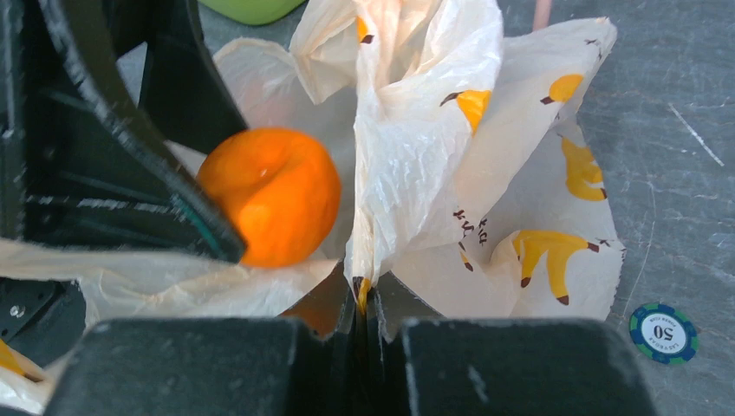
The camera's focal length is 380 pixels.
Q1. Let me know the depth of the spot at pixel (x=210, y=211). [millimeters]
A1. The camera is 152 millimeters from the spot at pixel (x=210, y=211).

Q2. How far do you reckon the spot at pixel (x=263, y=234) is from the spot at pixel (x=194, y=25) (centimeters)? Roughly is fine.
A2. roughly 11 centimeters

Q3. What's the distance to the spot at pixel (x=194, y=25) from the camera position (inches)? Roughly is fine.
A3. Somewhere near 7 inches.

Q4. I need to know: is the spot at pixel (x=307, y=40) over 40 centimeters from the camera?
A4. No.

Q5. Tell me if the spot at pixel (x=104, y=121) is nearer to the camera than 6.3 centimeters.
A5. No.

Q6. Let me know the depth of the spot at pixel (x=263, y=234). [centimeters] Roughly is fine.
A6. 17 centimeters from the camera.

